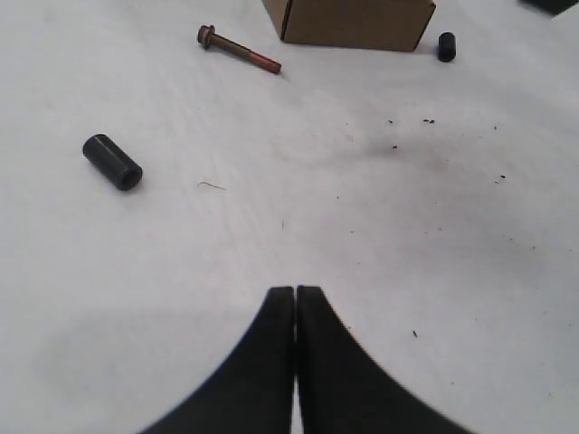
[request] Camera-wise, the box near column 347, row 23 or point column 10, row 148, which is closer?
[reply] Point column 10, row 148 is closer.
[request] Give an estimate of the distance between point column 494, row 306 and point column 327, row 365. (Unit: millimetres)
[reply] Best guess: 230 mm.
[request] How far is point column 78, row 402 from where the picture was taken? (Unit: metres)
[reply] It's roughly 0.188 m from the lens.
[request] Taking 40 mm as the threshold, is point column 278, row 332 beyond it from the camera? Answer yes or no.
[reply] yes
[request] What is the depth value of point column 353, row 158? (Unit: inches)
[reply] Roughly 13.2 in from the viewpoint.
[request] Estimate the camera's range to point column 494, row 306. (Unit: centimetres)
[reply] It's about 27.3 cm away.
